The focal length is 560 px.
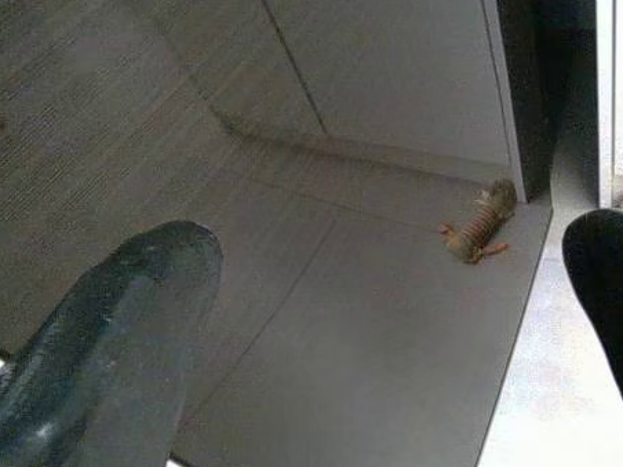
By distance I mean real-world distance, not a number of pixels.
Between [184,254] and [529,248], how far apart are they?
2.673 ft

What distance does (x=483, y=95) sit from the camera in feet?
2.783

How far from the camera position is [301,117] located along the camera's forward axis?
1.119 metres

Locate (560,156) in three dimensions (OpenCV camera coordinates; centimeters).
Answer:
(41.3, -12.7, 88.6)

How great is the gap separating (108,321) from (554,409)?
0.756 meters

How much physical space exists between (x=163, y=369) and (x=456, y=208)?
876 millimetres

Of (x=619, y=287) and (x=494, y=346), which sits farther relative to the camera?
(x=494, y=346)

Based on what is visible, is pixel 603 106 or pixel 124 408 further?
pixel 603 106

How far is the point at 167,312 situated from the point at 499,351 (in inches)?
30.39

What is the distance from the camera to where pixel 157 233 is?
0.302 ft

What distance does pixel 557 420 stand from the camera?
2.300 ft

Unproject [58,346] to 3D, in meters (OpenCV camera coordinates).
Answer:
(-0.028, 0.012, 0.066)

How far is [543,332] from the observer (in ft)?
2.508

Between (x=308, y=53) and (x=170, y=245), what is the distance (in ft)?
3.006

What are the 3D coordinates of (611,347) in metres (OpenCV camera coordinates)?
(0.049, 0.019, 0.088)

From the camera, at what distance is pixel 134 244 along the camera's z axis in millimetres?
88

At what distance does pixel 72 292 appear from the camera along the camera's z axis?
0.075 meters

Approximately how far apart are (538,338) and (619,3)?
0.446 metres

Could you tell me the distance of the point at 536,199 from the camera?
2.825ft

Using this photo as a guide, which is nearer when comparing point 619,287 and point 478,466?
point 619,287

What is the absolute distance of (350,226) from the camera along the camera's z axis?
3.225 feet
